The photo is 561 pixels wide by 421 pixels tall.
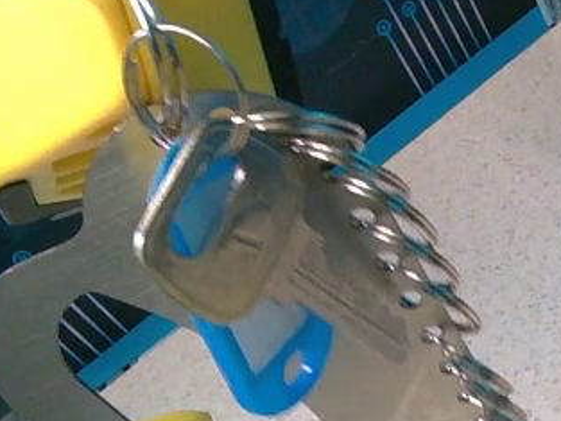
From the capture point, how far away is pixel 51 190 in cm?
12.1

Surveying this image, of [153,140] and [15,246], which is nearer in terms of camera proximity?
[153,140]

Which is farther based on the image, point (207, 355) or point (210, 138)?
point (207, 355)

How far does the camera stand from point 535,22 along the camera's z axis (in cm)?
80.8

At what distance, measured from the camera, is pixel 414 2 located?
775 mm

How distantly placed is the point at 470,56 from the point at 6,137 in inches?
30.73

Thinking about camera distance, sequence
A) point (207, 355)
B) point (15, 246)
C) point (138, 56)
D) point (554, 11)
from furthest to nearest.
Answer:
point (554, 11) → point (15, 246) → point (207, 355) → point (138, 56)

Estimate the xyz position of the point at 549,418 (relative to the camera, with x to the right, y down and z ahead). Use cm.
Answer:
(16.0, 12.4, 40.3)

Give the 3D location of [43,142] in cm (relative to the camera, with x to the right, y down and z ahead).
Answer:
(-3.3, -1.0, 10.5)

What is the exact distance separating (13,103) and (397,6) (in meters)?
0.72

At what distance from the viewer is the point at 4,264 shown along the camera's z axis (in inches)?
28.86

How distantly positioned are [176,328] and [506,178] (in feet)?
1.22

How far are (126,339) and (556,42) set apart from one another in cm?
56.3

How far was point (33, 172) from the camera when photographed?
0.11 meters

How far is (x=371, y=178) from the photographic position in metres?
0.10

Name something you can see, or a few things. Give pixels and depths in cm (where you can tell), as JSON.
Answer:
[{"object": "thin silver ring", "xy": [144, 22]}, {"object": "key", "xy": [226, 242], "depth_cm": 10.0}]

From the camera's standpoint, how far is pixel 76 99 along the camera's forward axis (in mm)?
100

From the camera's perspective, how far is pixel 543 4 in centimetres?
81.0
